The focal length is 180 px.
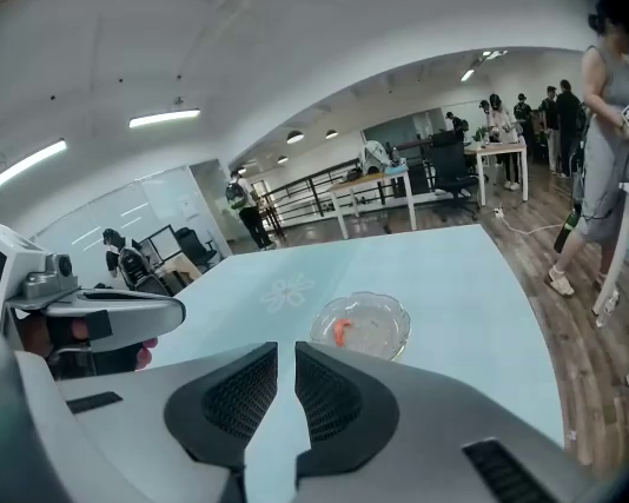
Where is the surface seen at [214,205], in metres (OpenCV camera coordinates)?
(-2.412, -1.151, 3.906)

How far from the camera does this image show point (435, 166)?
2.069 metres

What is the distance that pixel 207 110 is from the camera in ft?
9.661

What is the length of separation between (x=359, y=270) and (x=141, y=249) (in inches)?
119.33

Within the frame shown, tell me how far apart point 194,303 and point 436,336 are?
0.746 meters

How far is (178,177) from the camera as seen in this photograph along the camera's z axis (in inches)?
113.16

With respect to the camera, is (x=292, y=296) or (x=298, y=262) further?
(x=298, y=262)

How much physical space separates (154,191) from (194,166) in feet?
3.606

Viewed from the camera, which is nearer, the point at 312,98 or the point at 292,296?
the point at 292,296

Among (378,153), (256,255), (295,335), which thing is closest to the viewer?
(295,335)

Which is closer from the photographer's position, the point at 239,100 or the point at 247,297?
the point at 247,297

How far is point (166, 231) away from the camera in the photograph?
2.022 m

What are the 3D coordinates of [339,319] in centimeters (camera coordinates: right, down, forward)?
(4.8, 12.5, 31.7)

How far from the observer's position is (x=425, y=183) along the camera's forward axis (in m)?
3.157

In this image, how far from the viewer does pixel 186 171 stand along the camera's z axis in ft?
9.878

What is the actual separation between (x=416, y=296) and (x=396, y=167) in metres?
1.975

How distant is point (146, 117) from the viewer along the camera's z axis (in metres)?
1.449

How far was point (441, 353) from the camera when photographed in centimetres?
20.5

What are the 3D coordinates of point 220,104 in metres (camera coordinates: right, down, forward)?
(-1.981, -3.344, 3.016)

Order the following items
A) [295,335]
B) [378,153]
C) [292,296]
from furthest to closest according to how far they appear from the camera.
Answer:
[378,153], [292,296], [295,335]

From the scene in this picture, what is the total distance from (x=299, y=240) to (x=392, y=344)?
284.7 centimetres

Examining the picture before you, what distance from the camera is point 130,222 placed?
2174 mm

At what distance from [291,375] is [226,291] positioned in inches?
17.62
